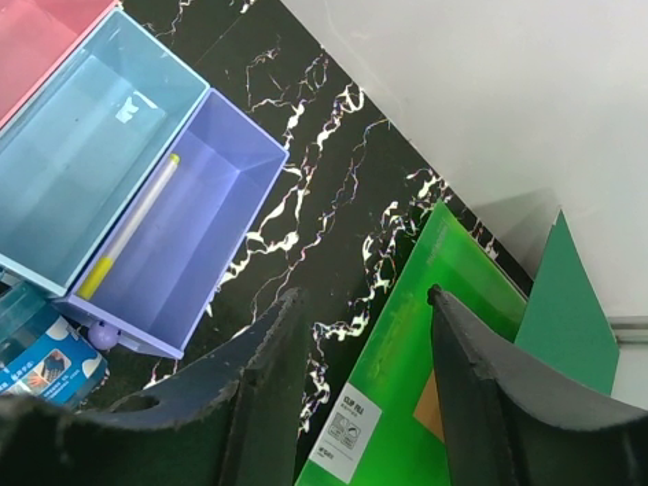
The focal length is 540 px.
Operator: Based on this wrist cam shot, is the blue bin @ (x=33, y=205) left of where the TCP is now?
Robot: yes
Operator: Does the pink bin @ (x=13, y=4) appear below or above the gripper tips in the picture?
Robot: In the picture, the pink bin @ (x=13, y=4) is above the gripper tips.
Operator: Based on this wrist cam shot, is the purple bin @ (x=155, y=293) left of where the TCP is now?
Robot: yes
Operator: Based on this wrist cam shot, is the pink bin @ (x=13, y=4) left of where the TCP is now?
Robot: yes
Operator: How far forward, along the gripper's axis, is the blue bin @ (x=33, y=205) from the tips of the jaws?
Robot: 0.157 meters.
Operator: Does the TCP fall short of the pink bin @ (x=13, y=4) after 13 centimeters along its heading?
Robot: yes
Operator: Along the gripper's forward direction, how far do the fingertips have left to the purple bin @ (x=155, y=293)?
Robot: Around 0.136 meters to go.
